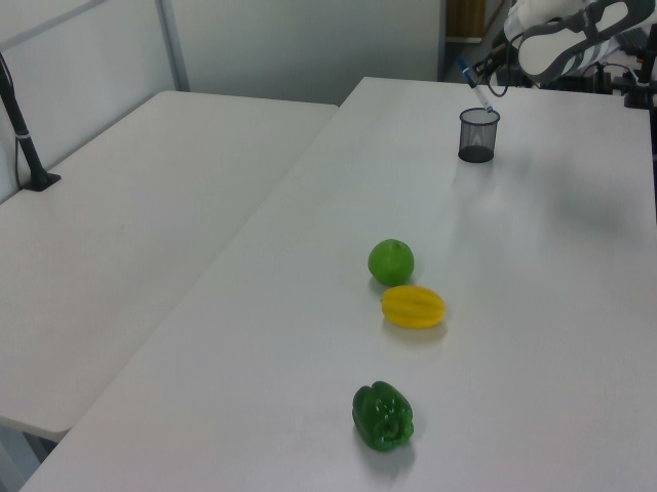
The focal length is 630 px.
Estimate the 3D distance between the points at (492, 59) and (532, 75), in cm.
20.2
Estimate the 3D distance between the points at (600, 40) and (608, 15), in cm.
4.0
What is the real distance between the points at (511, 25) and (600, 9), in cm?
24.7
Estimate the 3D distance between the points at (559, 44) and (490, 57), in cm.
25.6
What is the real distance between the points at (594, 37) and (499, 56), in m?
0.290
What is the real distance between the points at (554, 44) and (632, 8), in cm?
13.8
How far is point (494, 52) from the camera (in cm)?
129.4
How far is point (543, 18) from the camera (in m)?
1.161
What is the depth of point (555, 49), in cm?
107.1
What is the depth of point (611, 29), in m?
0.993
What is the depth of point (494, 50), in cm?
129.3
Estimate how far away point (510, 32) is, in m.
1.230
